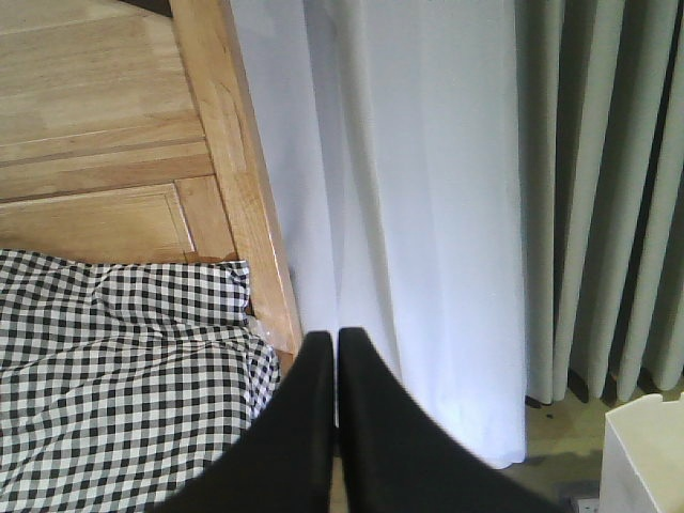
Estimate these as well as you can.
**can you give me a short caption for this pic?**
a checkered cloth beside a wooden frame, with pale curtains hanging down to the floor.

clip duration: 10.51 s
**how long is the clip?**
the clip is 10.51 s long.

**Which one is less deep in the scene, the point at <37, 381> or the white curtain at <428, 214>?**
point at <37, 381>

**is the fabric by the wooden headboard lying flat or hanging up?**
it's lying spread out, with a few slight wrinkles.

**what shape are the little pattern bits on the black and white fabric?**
small squares

